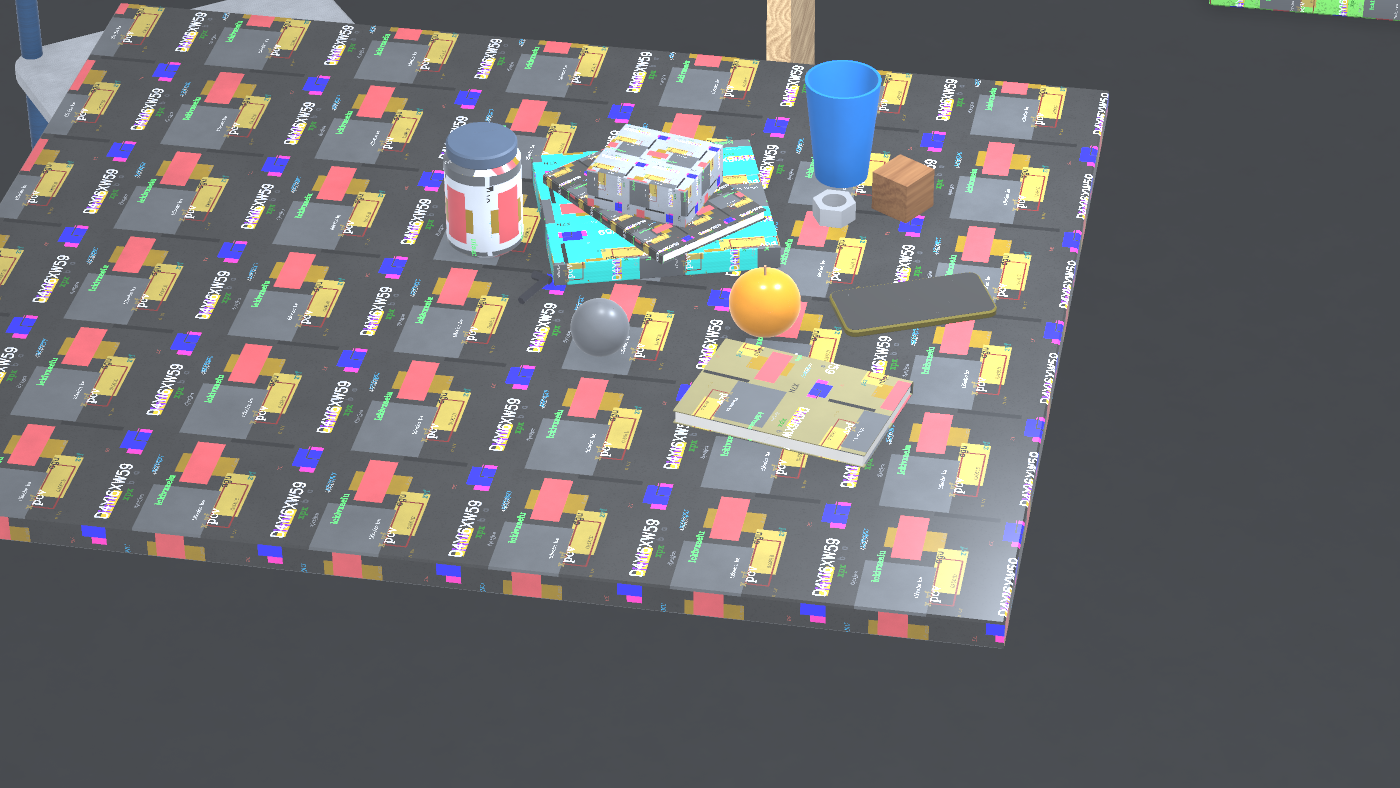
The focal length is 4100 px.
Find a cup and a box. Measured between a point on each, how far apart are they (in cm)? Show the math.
Cup: at (842, 120), depth ~ 414.8 cm
Box: at (655, 175), depth ~ 407.4 cm
Gap across the image ~ 19.8 cm
Depth gap = 414.8 - 407.4 = 7.4 cm
Straight-line distance = sqrt(gap across the image**2 + depth gap**2) = sqrt(19.8**2 + 7.4**2) = 21.1 cm
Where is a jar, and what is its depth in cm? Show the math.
Pixel: (483, 190)
Edges: (480, 122), (486, 257)
Span in the image = sqrt((486 - 480)**2 + (257 - 122)**2) = 135 px
Physical span ~ 13.4 cm
Depth = focal length * physical span / span in the image = 4100 * 13.4 / 135 = 407.0 cm
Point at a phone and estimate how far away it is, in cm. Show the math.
Pixel: (912, 304)
Edges: (836, 315), (988, 293)
Span in the image = sqrt((988 - 836)**2 + (315 - 293)**2) = 154 px
Physical span ~ 15.4 cm
Depth = focal length * physical span / span in the image = 4100 * 15.4 / 154 = 410.0 cm
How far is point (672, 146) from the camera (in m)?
4.119
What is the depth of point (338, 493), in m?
3.773
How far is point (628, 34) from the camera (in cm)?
632.7
